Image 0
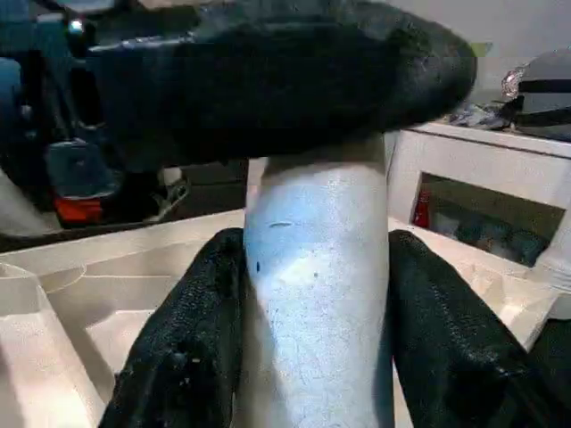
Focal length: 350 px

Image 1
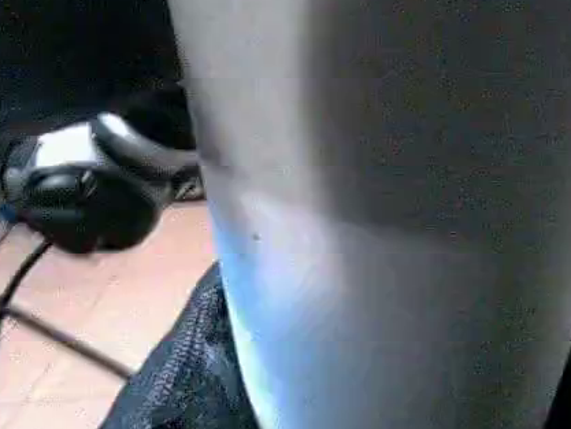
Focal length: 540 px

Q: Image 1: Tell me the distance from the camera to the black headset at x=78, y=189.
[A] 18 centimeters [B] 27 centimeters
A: B
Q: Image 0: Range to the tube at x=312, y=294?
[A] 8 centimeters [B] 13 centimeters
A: A
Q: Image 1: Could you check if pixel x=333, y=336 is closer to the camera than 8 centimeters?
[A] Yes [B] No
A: A
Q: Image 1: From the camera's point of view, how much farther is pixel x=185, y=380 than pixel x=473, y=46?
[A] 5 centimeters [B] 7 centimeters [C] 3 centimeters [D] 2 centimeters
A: C
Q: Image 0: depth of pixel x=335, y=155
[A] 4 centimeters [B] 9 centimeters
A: B
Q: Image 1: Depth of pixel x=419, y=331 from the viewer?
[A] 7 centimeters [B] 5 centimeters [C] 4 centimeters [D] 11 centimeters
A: B
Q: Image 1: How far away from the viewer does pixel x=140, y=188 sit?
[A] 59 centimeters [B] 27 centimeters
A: B
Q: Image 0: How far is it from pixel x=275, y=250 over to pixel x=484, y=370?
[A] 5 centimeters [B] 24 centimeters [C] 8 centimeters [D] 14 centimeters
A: A
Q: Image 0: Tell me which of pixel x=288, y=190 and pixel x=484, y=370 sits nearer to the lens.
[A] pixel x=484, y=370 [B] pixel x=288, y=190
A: A
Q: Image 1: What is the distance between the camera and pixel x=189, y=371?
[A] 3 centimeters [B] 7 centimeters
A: B
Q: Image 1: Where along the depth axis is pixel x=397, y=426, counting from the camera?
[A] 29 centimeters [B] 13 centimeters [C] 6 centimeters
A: C
